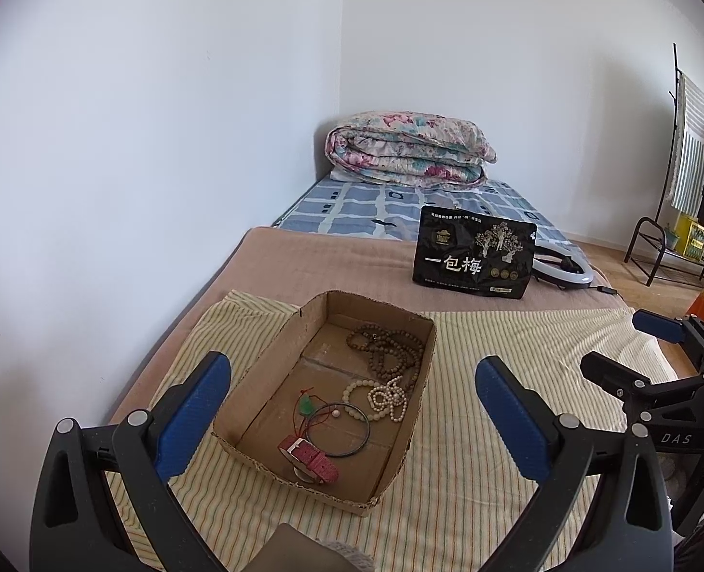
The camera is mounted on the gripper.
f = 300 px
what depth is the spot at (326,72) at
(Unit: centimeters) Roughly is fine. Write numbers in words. One hundred eleven centimetres.
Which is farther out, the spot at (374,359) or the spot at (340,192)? The spot at (340,192).
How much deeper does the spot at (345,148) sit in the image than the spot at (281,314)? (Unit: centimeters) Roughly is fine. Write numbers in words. Seventy-one centimetres.
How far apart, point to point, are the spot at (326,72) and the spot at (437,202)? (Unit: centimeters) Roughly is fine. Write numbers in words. Eighty centimetres.
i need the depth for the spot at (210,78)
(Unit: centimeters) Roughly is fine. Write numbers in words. Forty centimetres.
